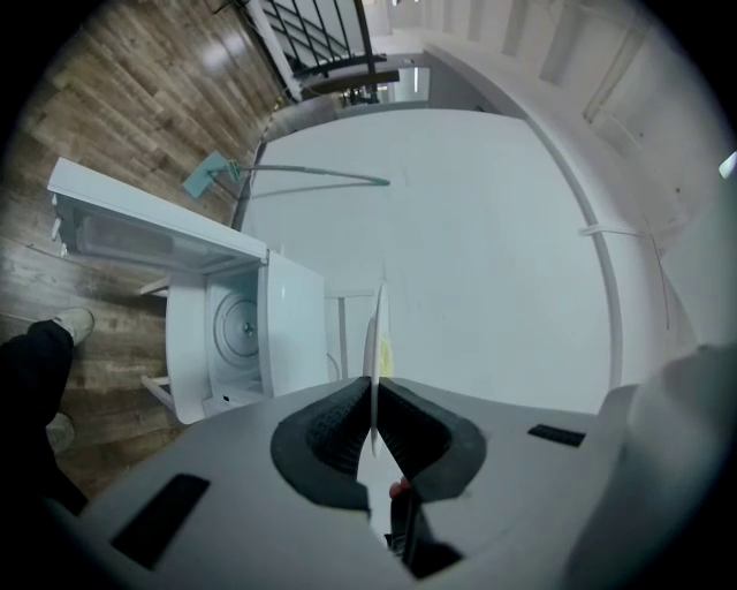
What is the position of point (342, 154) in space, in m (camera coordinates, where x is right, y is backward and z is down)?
(-0.153, -0.812, -0.781)

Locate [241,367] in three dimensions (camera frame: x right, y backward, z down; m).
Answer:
(-0.365, -0.407, 0.206)

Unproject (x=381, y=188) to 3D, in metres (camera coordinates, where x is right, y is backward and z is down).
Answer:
(0.055, -0.737, -0.497)

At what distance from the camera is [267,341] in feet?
1.006

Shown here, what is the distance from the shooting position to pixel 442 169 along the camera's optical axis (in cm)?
71.1

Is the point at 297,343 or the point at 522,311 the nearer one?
the point at 297,343

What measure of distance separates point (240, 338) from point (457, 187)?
1.042 m

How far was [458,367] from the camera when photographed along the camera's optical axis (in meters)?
0.573

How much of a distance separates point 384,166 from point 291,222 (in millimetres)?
541

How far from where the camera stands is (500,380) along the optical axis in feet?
1.762

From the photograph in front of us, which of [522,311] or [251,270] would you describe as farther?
[522,311]

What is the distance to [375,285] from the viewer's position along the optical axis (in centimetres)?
66.3

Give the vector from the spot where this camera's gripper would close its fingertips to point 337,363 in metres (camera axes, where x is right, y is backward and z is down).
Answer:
(-0.122, -0.479, 0.192)

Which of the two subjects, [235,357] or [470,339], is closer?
[235,357]

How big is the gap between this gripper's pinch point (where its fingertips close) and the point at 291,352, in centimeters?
33.4

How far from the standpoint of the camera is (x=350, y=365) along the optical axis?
1.916ft

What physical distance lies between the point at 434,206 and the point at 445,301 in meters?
0.414

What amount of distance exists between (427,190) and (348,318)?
0.662 metres

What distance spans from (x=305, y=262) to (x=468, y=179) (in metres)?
0.864

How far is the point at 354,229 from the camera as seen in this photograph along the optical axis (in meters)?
0.720

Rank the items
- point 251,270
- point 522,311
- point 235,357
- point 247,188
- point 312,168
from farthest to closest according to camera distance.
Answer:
point 247,188 > point 312,168 > point 522,311 > point 235,357 > point 251,270

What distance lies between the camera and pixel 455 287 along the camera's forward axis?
0.621 metres

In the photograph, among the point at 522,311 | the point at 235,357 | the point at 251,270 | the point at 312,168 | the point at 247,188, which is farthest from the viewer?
the point at 247,188

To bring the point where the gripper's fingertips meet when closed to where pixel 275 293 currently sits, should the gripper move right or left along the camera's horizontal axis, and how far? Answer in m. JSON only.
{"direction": "left", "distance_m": 0.208}

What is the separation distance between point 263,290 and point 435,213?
70.2 centimetres

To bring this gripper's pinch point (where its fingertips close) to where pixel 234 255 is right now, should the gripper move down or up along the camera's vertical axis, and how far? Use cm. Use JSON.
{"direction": "up", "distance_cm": 12.7}

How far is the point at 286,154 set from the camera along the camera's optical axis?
0.889 meters
